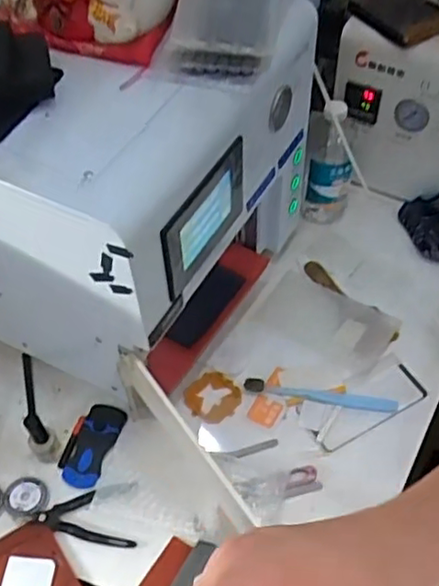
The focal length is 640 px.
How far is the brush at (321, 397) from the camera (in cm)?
77.7
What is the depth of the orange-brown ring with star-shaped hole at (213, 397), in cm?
78.9
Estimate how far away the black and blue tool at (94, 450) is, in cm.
74.9
